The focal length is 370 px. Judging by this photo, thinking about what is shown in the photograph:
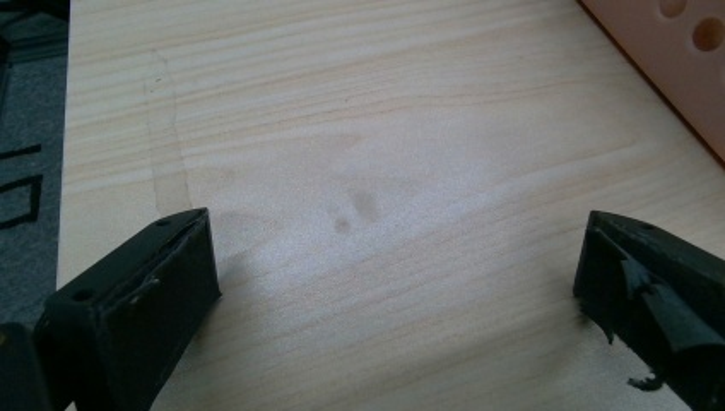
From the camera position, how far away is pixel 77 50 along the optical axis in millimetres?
135

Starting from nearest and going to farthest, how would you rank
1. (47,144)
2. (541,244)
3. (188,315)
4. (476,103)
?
1. (188,315)
2. (541,244)
3. (476,103)
4. (47,144)

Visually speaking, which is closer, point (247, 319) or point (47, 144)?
point (247, 319)

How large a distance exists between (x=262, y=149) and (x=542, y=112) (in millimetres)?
92

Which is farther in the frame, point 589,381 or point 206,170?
point 206,170

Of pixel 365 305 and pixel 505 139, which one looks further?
pixel 505 139

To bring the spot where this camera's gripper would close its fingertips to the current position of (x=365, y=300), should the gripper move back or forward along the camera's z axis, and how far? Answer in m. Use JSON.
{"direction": "back", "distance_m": 0.018}

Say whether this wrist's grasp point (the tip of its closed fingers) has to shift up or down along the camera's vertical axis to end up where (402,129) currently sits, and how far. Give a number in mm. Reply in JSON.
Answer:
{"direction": "up", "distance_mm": 32}

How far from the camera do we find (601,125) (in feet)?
0.393

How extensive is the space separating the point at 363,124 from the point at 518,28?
2.94 inches

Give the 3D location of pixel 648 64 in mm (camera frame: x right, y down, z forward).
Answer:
(96, -48, 124)

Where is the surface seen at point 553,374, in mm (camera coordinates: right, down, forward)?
(46, 40, 88)

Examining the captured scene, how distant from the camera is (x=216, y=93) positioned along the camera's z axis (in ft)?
0.413

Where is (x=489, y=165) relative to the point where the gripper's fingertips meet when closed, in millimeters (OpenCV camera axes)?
(29, -20, 0)

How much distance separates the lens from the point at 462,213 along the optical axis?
10.7 cm

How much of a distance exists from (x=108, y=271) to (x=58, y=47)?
1.322 meters

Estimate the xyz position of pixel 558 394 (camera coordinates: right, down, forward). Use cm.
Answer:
(4.6, 4.4, 8.6)

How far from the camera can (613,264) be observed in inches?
2.93

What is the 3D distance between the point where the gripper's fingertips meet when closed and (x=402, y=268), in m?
0.017

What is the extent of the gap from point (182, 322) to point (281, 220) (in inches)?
1.55

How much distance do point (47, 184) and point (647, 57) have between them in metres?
1.074

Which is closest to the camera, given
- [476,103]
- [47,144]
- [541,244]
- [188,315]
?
[188,315]

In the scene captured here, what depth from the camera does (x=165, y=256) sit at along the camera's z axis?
2.76 inches

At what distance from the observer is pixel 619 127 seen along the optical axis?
12.0 cm

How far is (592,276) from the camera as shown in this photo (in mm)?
80

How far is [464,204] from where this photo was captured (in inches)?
4.24

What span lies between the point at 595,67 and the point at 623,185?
0.159 ft
